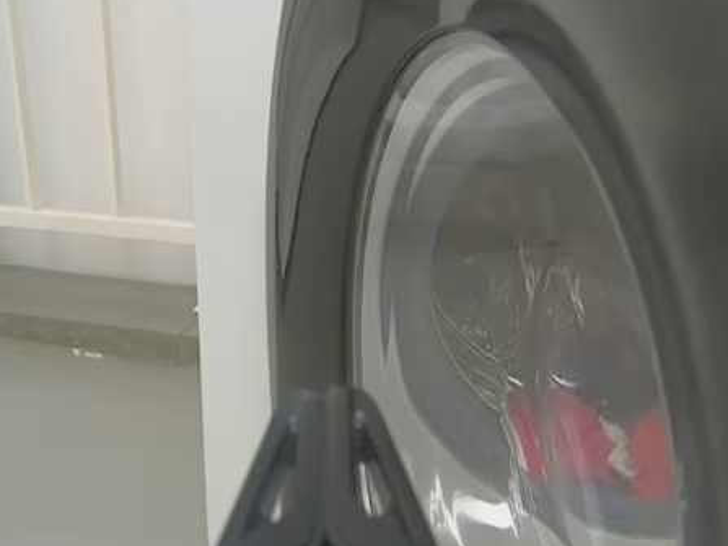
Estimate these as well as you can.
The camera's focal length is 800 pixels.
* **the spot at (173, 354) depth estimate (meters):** 1.57
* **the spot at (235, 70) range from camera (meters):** 0.50
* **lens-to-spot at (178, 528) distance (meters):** 1.06
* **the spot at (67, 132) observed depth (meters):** 1.65
